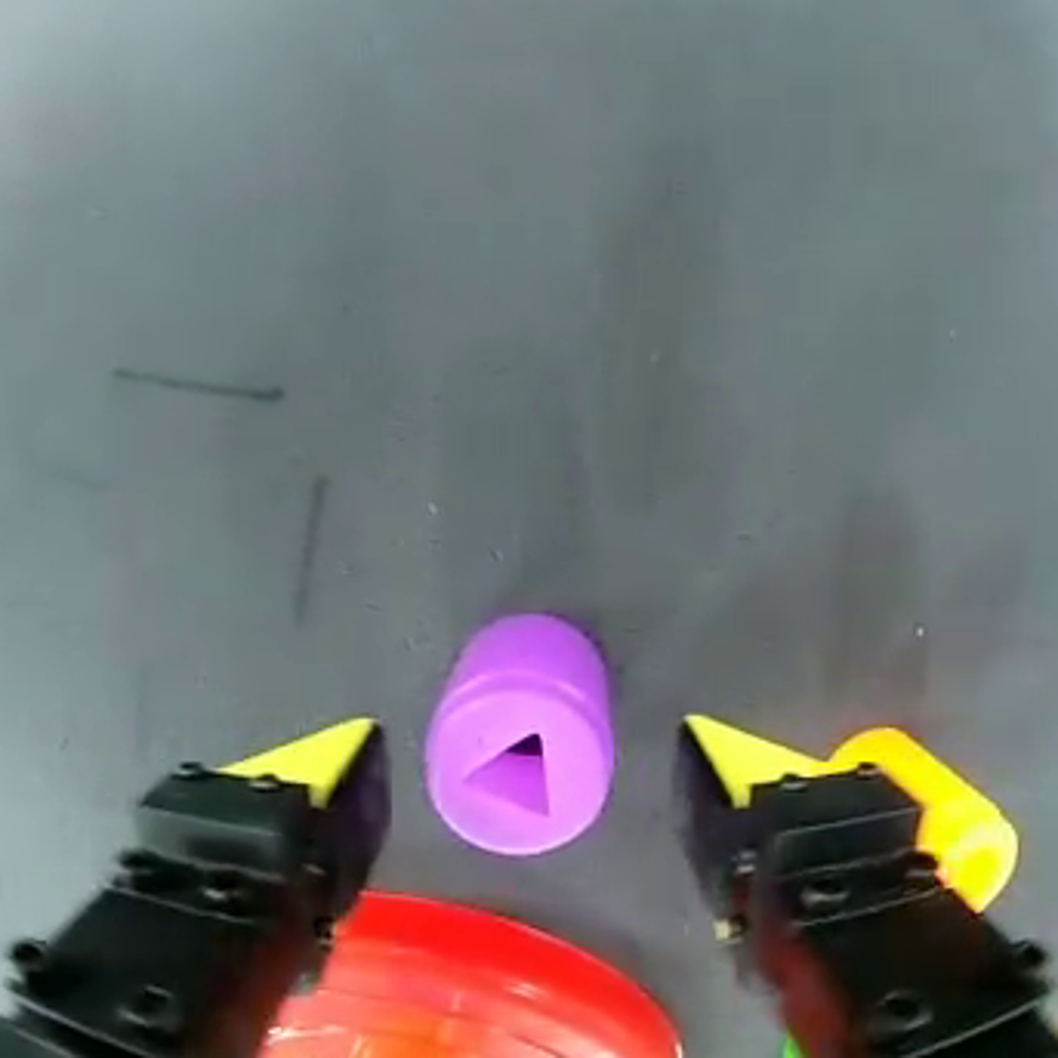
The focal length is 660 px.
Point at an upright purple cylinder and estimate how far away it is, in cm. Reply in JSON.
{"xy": [516, 735], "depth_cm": 10.0}
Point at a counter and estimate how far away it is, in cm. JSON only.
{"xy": [529, 242], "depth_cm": 14.6}
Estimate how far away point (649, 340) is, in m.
0.144
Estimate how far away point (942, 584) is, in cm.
14.1
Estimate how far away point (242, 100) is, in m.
0.149
